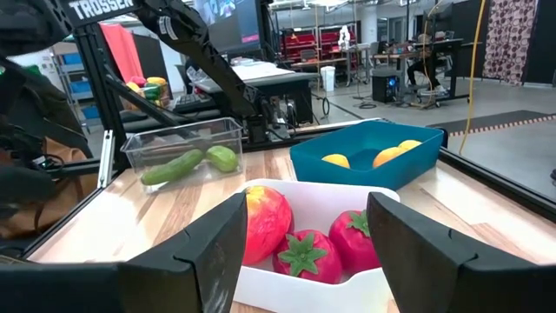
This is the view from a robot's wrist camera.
Quick one: fingertip distance to the white tray near (303, 291)? Measure in millimeters. Return JSON.
Answer: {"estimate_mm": 164}
